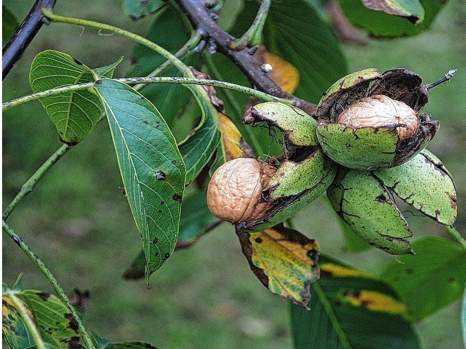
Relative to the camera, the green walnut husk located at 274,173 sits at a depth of 13 inches.
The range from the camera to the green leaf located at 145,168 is 13 inches.
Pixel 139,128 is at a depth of 13 inches.
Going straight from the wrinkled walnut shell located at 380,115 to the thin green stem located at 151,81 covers 4 inches.
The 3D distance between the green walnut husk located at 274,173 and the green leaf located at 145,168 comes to 2 inches.
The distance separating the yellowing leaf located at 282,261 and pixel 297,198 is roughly 2 inches.
